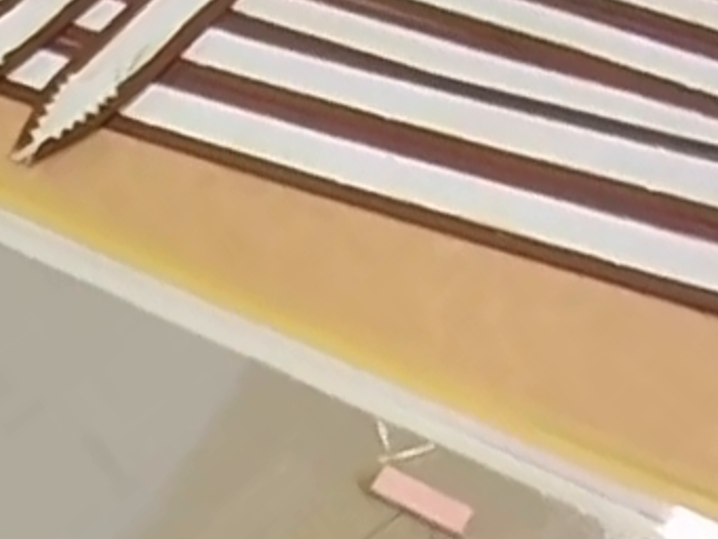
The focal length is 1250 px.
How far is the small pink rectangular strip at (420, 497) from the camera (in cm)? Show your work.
Opposite edges: (373, 475), (467, 525)
Physical size ≈ 3.2 cm
Size in the image = √((467 - 373)² + (525 - 475)²) = 106 px
Distance = focal length · physical size / size in the image = 1250 · 3.2 / 106 = 37.7 cm
